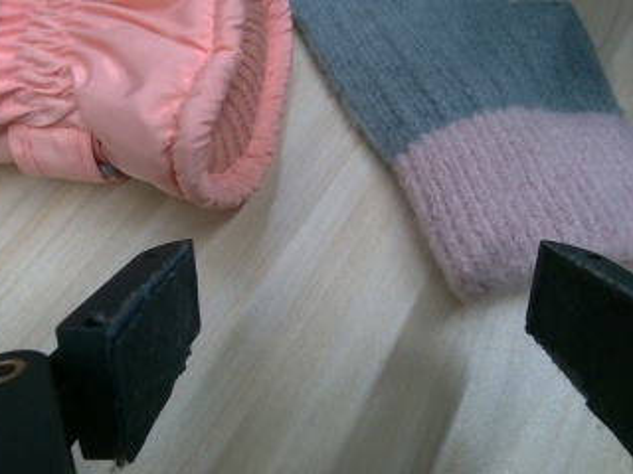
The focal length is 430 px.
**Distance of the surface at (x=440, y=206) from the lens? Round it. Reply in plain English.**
The surface at (x=440, y=206) lies at roughly 5 inches from the camera.

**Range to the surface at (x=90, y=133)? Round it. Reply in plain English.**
The depth at the surface at (x=90, y=133) is 4 inches.

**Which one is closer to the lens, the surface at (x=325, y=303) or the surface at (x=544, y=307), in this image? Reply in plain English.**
From the camera's viewpoint, the closer of the surface at (x=325, y=303) and the surface at (x=544, y=307) is the surface at (x=544, y=307).

